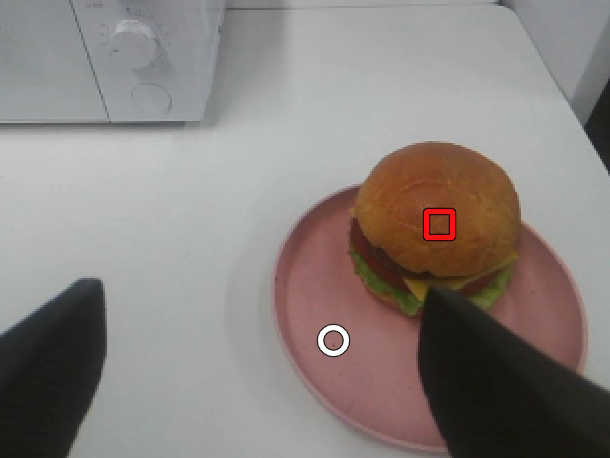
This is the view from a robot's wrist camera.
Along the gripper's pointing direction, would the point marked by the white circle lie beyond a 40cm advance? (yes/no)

no

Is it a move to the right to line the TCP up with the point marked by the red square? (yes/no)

yes

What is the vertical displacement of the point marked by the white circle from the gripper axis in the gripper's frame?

down: 16.3cm

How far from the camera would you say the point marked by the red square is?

32.6cm

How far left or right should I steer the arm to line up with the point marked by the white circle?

right: 4.9cm

